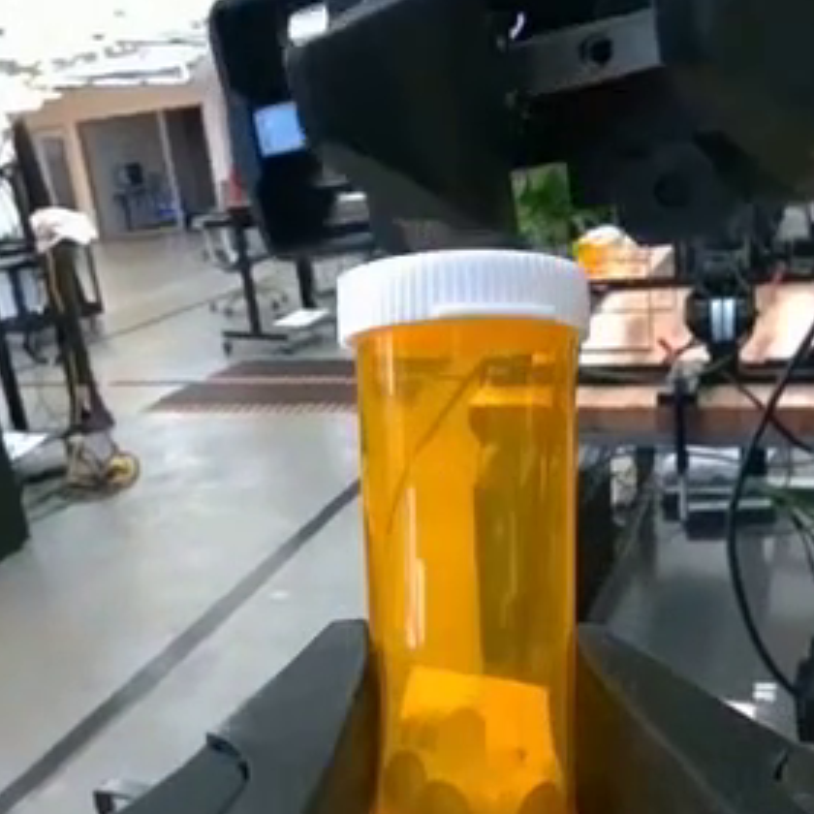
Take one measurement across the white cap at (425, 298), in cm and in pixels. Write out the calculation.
Real size: about 2.6 cm
Endpoints: (338, 306), (587, 285)
Size in the image = sqrt((587 - 338)^2 + (306 - 285)^2) = 250 px
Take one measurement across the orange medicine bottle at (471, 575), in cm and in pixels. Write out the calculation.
Real size: about 2.1 cm
Endpoints: (367, 575), (574, 575)
Size in the image = 574 - 367 = 207 px
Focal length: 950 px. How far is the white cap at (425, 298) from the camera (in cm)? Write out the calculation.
Distance from the camera = focal length * real size / size in the image = 950 * 2.6 / 250 = 9.9 cm
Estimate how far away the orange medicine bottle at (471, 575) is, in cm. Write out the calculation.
Distance from the camera = focal length * real size / size in the image = 950 * 2.1 / 207 = 9.6 cm
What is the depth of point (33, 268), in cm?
430.4
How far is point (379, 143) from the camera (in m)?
0.151
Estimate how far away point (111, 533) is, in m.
3.516
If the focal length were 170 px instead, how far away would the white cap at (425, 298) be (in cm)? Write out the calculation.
Distance from the camera = focal length * real size / size in the image = 170 * 2.6 / 250 = 1.8 cm
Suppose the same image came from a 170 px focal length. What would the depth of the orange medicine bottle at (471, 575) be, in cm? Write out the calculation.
Distance from the camera = focal length * real size / size in the image = 170 * 2.1 / 207 = 1.7 cm
